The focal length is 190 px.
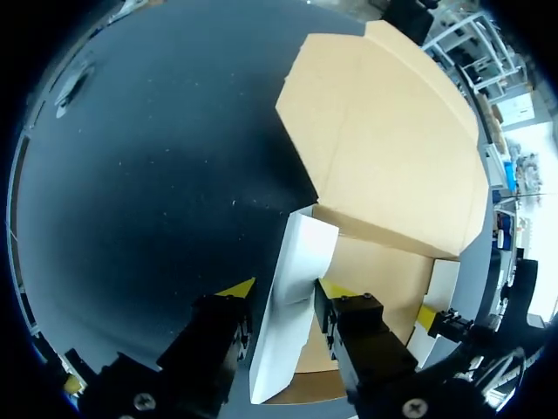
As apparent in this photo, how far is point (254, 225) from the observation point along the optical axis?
0.399ft

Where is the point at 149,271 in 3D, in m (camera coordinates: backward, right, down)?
(-0.101, -0.100, 0.040)

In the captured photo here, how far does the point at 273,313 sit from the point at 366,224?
0.256ft

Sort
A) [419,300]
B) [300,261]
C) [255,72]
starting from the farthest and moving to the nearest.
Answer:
[419,300]
[255,72]
[300,261]

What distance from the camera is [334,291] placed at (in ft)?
0.304

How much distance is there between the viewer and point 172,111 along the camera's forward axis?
0.109 metres

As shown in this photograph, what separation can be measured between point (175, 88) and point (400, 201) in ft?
0.646

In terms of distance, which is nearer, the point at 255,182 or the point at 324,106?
the point at 324,106

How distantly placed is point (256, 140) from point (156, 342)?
18.7 centimetres

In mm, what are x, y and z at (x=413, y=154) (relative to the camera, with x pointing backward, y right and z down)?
(-99, 87, -42)

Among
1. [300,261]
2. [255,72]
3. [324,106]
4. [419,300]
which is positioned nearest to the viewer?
[324,106]

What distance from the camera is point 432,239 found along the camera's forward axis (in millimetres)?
115

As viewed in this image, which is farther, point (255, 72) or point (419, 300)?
point (419, 300)

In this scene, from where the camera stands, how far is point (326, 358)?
0.132 meters

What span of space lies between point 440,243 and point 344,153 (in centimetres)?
12.5

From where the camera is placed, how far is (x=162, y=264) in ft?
0.343

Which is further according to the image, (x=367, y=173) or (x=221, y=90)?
(x=221, y=90)

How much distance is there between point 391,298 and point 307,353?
98 mm

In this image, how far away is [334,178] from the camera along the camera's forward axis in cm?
8.7

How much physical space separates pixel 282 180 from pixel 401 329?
215 millimetres

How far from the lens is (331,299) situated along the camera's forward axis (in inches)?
3.22

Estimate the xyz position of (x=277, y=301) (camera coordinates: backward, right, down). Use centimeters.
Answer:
(-10.3, -0.6, 5.2)

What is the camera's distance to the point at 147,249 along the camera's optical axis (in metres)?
0.102
